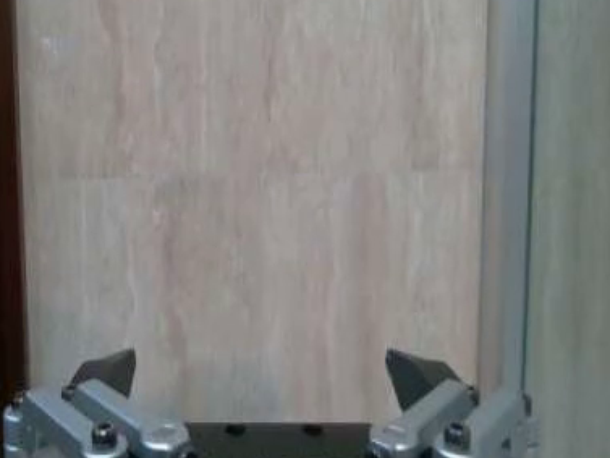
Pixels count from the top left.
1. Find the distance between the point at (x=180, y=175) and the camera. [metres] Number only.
0.528
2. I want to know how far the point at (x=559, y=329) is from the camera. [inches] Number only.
26.8
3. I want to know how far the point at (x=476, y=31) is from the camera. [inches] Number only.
24.0
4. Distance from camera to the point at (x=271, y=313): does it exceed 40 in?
nope
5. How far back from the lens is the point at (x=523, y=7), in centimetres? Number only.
58.2
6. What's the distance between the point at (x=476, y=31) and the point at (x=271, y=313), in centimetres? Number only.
33.2
